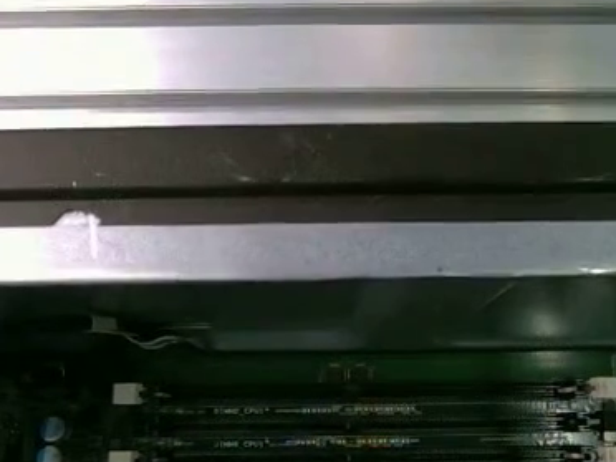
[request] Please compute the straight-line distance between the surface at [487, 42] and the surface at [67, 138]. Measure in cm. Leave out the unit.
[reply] 23.3
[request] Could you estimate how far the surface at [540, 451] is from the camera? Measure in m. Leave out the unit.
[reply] 0.208
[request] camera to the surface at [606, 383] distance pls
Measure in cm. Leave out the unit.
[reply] 20.0
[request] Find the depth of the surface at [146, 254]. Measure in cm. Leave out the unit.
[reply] 7.6
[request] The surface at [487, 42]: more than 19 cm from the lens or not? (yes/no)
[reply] yes
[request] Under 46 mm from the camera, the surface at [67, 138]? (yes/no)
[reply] no
